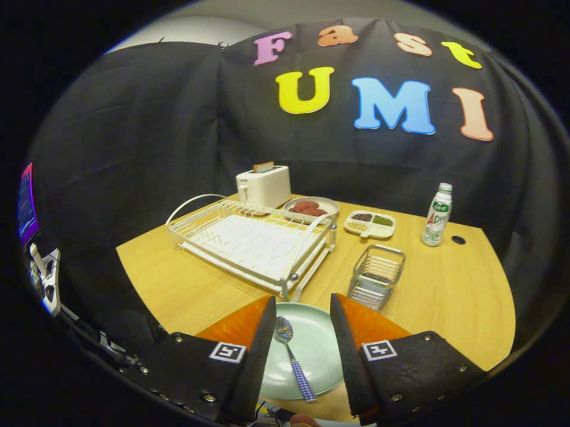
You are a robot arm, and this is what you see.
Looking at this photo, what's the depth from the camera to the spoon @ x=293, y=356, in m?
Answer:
Measured from the camera, the spoon @ x=293, y=356 is 0.194m away.
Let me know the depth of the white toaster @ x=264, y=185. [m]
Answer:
The white toaster @ x=264, y=185 sits 0.655m from the camera.
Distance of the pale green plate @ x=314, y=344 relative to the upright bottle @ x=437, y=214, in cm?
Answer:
The upright bottle @ x=437, y=214 and the pale green plate @ x=314, y=344 are 44.1cm apart.
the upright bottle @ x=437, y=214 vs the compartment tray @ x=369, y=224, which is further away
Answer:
Between the upright bottle @ x=437, y=214 and the compartment tray @ x=369, y=224, the one lying at greater depth is the compartment tray.
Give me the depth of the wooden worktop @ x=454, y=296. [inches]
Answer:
From where the picture was taken, the wooden worktop @ x=454, y=296 is about 9.2in away.
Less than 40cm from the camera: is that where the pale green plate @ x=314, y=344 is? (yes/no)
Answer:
yes
